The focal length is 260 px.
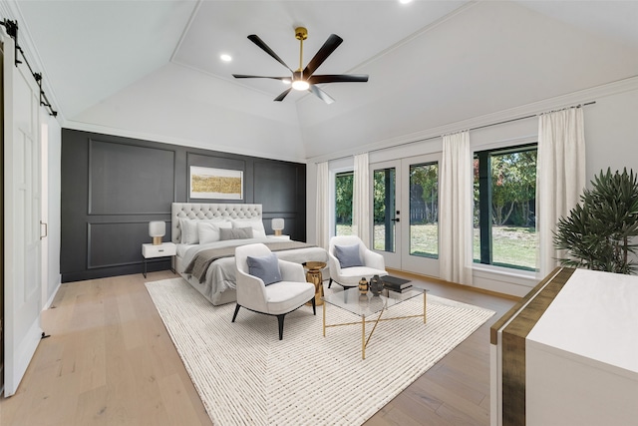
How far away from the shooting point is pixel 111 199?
4660mm

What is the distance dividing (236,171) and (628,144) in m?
6.29

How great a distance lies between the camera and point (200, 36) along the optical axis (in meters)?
3.52

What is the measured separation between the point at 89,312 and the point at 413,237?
5.04 m

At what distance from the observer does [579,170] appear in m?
3.16

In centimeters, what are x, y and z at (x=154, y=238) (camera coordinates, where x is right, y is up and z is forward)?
(-306, -48, 480)

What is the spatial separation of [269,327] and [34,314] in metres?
2.10

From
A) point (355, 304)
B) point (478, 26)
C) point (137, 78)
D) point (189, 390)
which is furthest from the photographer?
point (137, 78)

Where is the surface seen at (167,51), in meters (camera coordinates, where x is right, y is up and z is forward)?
(-2.14, 2.29, 3.68)

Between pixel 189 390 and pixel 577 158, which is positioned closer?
pixel 189 390

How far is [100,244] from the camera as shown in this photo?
15.0ft

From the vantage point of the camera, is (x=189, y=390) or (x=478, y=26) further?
(x=478, y=26)

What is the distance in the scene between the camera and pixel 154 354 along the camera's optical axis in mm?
2240

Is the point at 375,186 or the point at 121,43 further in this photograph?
the point at 375,186

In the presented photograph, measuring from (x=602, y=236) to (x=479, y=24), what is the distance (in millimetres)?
2639

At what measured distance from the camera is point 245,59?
401 cm

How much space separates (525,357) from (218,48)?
4594 millimetres

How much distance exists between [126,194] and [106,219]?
554mm

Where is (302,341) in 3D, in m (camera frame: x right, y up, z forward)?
(-0.16, -1.21, 2.45)

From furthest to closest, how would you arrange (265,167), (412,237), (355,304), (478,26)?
(265,167), (412,237), (478,26), (355,304)

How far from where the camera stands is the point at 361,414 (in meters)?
1.59

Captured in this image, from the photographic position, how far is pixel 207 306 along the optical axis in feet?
10.8

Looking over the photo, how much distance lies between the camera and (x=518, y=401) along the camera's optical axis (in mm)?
785
